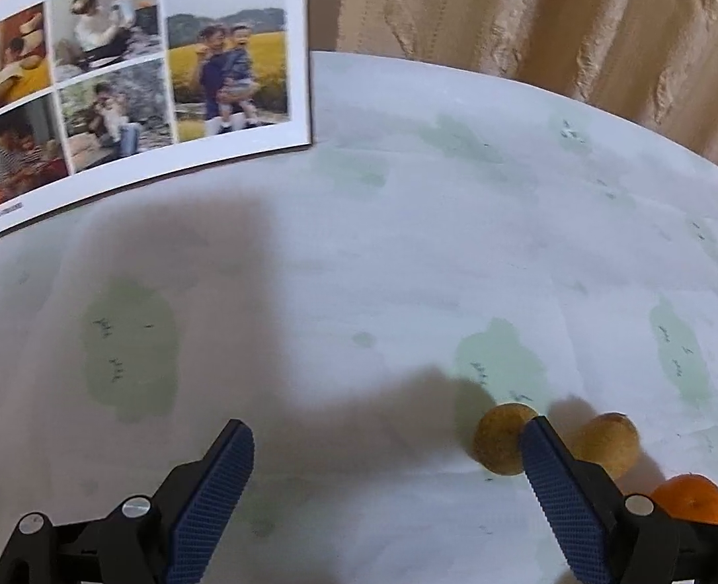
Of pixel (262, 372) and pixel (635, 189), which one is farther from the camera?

pixel (635, 189)

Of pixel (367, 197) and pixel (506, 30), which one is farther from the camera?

pixel (506, 30)

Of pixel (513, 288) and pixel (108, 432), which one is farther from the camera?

pixel (513, 288)

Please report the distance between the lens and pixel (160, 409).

roughly 133 mm

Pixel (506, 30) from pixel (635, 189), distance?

roughly 261 mm

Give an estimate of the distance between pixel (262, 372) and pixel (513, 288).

roughly 121 mm

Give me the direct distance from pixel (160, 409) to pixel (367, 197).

roughly 146 mm

